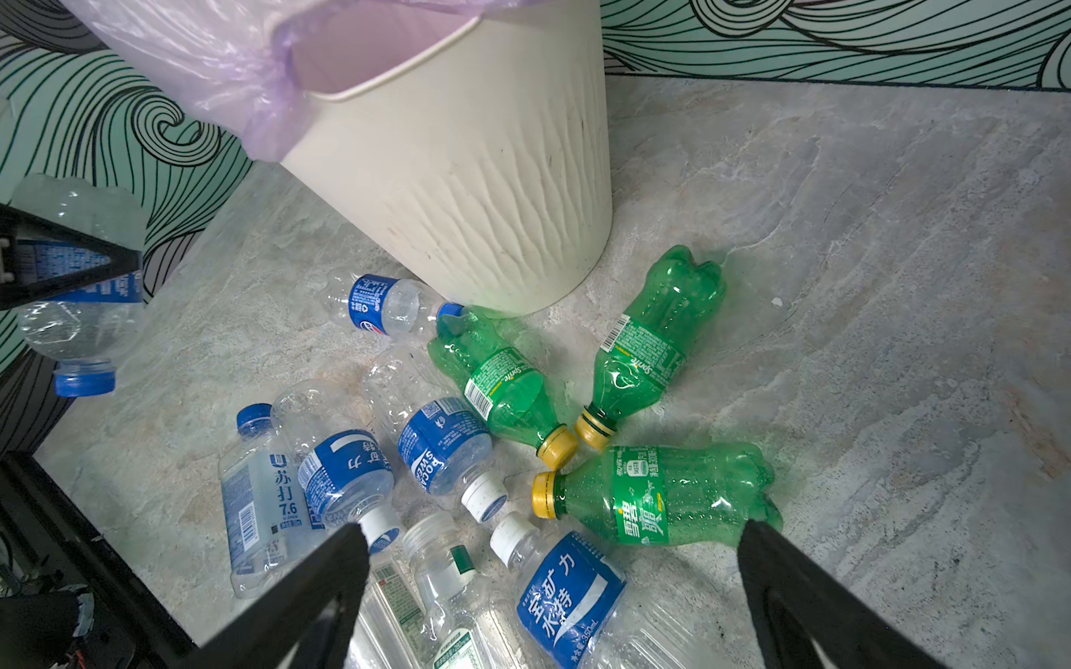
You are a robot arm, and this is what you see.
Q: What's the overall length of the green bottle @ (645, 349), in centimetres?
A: 15.1 cm
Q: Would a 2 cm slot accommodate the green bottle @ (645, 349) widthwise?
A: Nope
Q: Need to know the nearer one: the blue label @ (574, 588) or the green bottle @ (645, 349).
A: The blue label
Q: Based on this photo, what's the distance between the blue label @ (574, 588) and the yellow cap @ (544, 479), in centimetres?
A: 6.8 cm
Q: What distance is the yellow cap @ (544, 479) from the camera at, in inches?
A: 10.9 in
